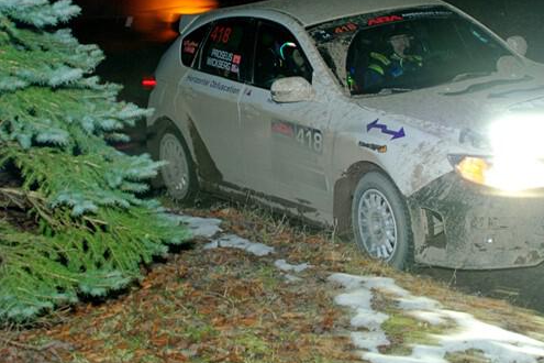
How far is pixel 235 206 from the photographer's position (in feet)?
30.4

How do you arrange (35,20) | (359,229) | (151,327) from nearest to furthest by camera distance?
(35,20), (151,327), (359,229)

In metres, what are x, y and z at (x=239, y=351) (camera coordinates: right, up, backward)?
(-0.17, -0.87, -5.73)

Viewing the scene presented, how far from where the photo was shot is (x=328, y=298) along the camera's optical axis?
655 cm

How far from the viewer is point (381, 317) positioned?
20.4ft

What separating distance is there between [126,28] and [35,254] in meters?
19.5

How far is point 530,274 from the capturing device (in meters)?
7.33

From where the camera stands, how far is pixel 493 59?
8.53 metres

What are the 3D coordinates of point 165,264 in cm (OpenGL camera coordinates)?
(-70, -54, -730)

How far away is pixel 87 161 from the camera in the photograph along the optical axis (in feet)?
17.9

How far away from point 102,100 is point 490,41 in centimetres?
413

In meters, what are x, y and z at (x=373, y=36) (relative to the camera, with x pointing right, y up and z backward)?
(0.77, 1.10, -8.32)

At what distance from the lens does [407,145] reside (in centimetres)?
711

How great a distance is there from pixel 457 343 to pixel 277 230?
2655 millimetres

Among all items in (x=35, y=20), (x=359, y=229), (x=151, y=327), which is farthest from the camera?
(x=359, y=229)

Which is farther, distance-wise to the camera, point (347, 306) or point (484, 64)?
point (484, 64)

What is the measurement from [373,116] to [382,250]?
2.98ft

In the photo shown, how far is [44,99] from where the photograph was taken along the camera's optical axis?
538cm

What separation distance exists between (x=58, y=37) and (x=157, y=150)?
4407 millimetres

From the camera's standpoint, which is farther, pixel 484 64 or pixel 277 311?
pixel 484 64

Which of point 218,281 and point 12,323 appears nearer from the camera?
point 12,323

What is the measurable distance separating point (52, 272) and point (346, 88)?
10.4 feet

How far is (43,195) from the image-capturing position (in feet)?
18.2
